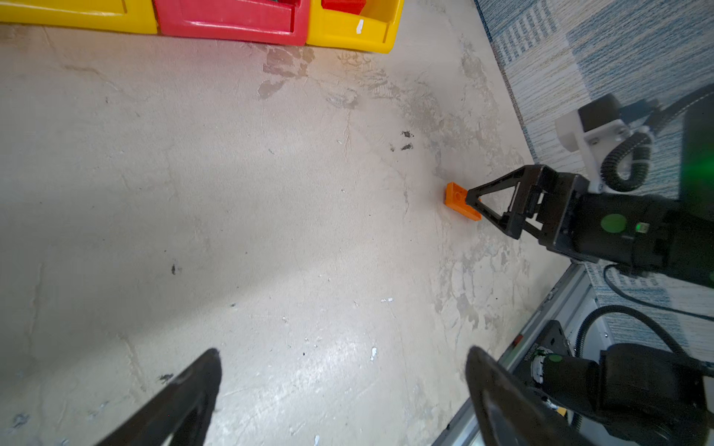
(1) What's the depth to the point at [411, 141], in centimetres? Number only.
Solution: 33.8
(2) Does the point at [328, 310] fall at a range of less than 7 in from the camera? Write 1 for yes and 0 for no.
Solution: 0
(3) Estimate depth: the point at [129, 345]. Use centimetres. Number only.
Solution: 15.9
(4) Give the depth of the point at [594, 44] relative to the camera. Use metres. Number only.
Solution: 0.457
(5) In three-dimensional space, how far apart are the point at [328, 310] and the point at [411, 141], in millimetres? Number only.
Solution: 232
